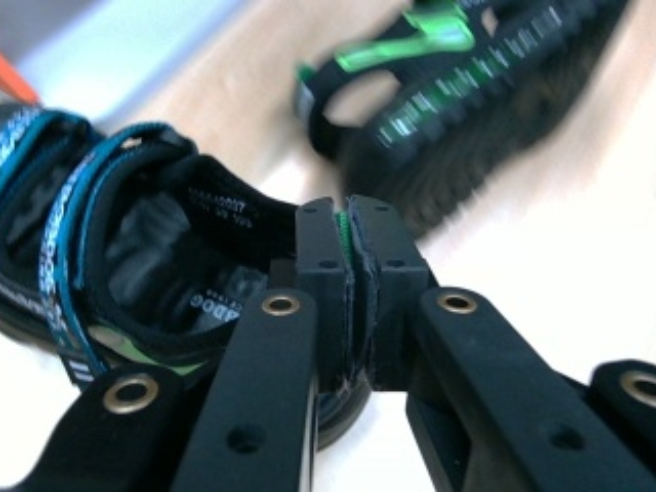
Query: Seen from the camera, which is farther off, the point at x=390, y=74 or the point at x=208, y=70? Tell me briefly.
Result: The point at x=208, y=70, by depth.
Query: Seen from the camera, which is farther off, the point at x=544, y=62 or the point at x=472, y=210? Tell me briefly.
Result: The point at x=472, y=210, by depth.
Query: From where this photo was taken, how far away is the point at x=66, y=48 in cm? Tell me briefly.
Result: It's 22.5 centimetres away.
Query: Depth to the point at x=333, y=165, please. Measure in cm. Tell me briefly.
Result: That's 22.4 centimetres.
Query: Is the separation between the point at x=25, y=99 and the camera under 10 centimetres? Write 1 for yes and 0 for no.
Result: 0
